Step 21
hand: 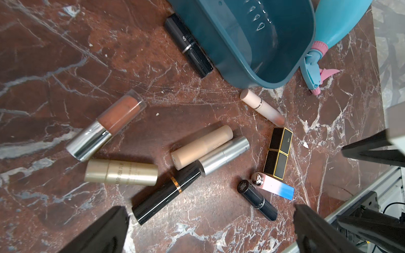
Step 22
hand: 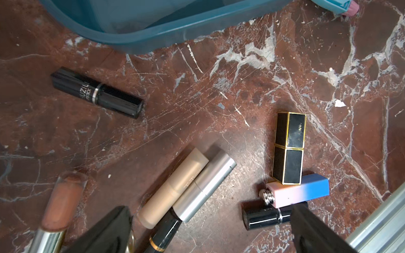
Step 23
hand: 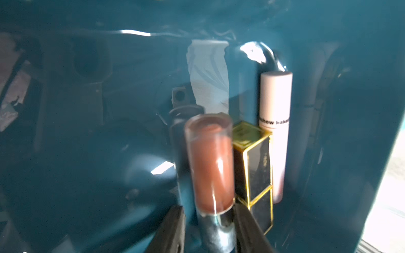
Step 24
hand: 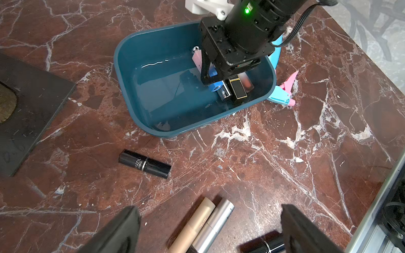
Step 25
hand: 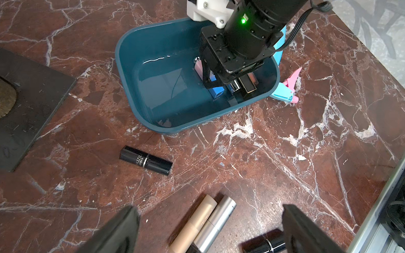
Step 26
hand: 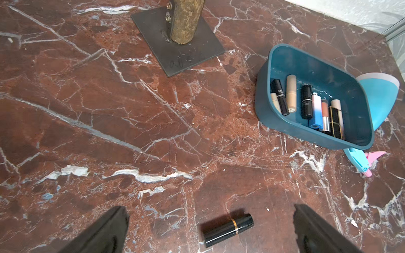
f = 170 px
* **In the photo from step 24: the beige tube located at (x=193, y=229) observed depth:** 247 mm
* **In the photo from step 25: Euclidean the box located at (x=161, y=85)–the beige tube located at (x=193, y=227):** 217 mm
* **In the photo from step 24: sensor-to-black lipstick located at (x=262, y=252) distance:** 255 mm
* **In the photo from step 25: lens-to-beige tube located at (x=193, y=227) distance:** 244 mm
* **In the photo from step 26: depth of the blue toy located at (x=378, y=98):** 357 mm
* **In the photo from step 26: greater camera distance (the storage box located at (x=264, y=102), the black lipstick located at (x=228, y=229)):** the storage box
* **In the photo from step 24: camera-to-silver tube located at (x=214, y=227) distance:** 249 mm
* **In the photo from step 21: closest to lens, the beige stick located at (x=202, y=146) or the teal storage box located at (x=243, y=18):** the beige stick
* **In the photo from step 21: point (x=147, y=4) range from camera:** 197 mm
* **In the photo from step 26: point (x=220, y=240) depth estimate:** 247 mm
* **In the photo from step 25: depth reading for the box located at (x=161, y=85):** 305 mm
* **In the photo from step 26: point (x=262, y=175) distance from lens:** 310 mm
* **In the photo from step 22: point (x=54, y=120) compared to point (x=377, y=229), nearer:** point (x=54, y=120)
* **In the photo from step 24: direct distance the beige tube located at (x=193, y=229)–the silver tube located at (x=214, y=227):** 30 mm
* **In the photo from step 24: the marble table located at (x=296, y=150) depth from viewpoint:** 331 mm
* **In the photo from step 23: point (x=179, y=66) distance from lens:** 77 mm
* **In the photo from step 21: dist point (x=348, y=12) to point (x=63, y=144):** 450 mm
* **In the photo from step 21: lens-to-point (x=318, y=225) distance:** 75 mm
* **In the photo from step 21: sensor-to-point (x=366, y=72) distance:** 453 mm
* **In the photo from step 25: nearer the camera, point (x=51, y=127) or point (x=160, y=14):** point (x=51, y=127)
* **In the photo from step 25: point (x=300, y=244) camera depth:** 78 mm
